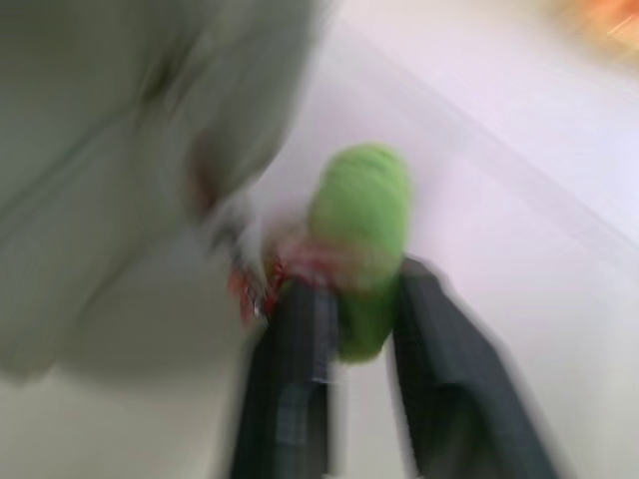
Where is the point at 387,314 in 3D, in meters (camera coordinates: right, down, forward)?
(0.015, 0.015, 0.080)

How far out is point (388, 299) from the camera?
0.080 meters

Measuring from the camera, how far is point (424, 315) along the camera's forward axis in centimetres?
6.9

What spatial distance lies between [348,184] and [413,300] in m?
0.031

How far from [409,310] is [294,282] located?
22mm

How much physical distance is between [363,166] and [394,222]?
16mm

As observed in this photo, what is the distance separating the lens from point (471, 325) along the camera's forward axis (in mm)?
69

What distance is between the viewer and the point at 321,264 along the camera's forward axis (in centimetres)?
8.2

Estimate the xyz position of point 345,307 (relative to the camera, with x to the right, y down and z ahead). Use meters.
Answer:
(0.006, 0.014, 0.079)

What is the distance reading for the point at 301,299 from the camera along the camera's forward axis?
0.072 metres

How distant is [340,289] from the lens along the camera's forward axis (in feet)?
0.262

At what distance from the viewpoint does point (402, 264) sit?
82 mm

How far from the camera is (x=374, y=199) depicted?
0.285 ft

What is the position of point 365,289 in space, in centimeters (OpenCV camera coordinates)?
(1.0, 1.0, 8.0)

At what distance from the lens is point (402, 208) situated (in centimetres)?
9.2
